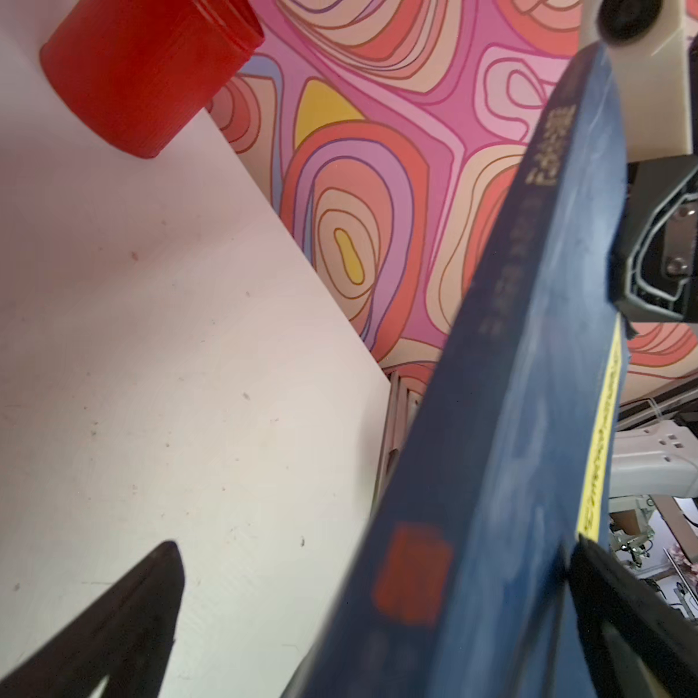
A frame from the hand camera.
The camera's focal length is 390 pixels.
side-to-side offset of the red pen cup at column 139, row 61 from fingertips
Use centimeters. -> left 18.6
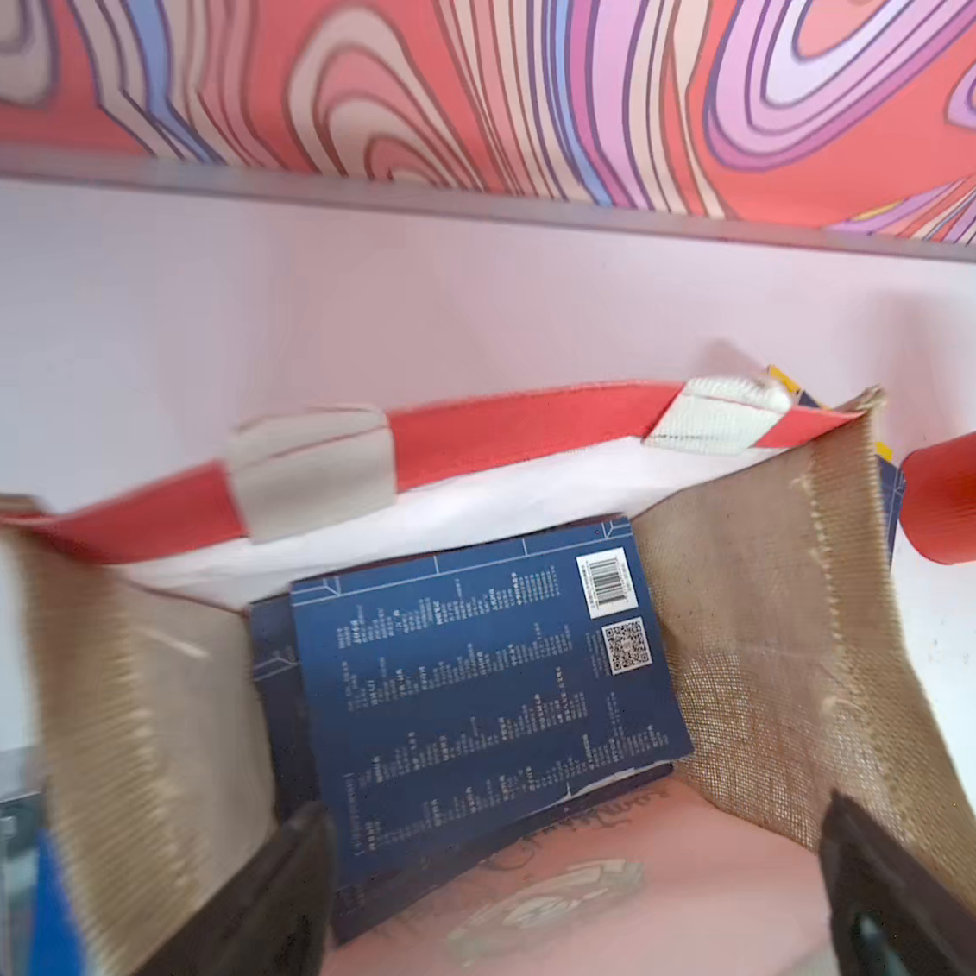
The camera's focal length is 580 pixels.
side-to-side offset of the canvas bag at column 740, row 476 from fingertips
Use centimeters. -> right 7.6
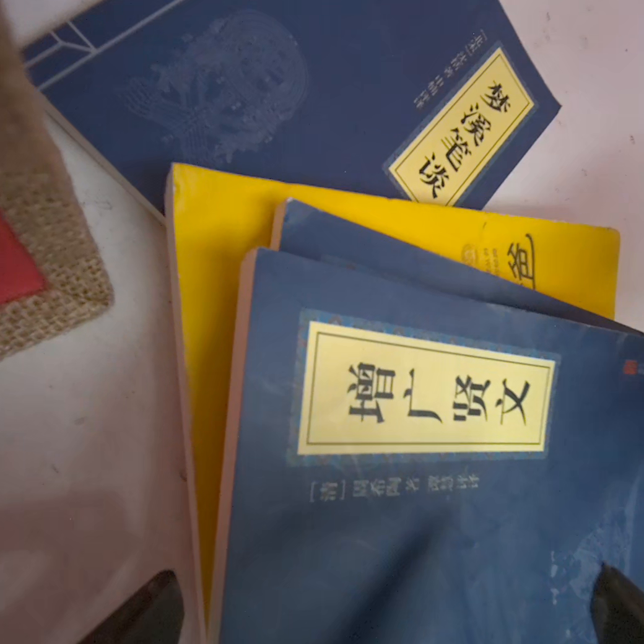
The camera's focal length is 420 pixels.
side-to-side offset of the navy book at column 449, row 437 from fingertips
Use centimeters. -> right 2.1
